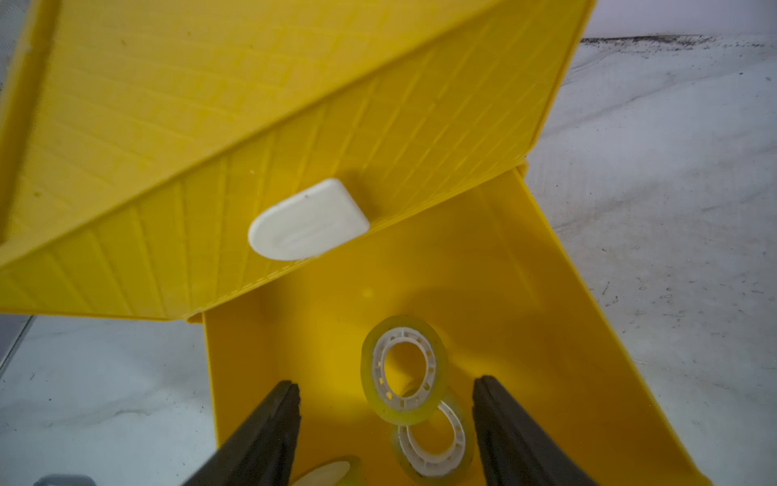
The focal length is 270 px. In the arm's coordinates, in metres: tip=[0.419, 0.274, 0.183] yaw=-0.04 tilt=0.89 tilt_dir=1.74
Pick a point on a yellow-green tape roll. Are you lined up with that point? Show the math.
Yellow-green tape roll: pixel (403, 410)
Where the gripper would land if lowered straight down: (418, 379)
Gap right in the picture ≈ -0.005 m
Gap up in the picture ≈ -0.012 m
Picture right, in the arm's axes = (cos(yaw), sin(yaw)) = (cos(-0.04), sin(-0.04)) = (0.999, -0.040)
Picture up, in the arm's axes = (-sin(yaw), cos(yaw)) = (0.040, 0.999)
Move = gap right · picture right + gap up · picture up = -0.005 · (0.999, -0.040) + (-0.012) · (0.040, 0.999) = (-0.005, -0.012) m
Target = tip + move = (0.419, 0.274) + (-0.005, -0.012) = (0.414, 0.262) m
Distance to move = √((-0.005)² + (-0.012)²) = 0.013 m
Lined up (within 0.02 m)? 0.013 < 0.02, so yes
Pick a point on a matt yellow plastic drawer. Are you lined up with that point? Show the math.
Matt yellow plastic drawer: pixel (176, 110)
Where the gripper would land if lowered straight down: (418, 379)
Gap right in the picture ≈ -0.050 m
Gap up in the picture ≈ 0.073 m
Picture right, in the arm's axes = (cos(yaw), sin(yaw)) = (cos(-0.04), sin(-0.04)) = (0.999, -0.040)
Picture up, in the arm's axes = (-sin(yaw), cos(yaw)) = (0.040, 0.999)
Move = gap right · picture right + gap up · picture up = -0.050 · (0.999, -0.040) + 0.073 · (0.040, 0.999) = (-0.047, 0.075) m
Target = tip + move = (0.419, 0.274) + (-0.047, 0.075) = (0.372, 0.349) m
Distance to move = √((-0.047)² + 0.075²) = 0.089 m
Lined up (within 0.02 m)? 0.089 ≥ 0.02, so no
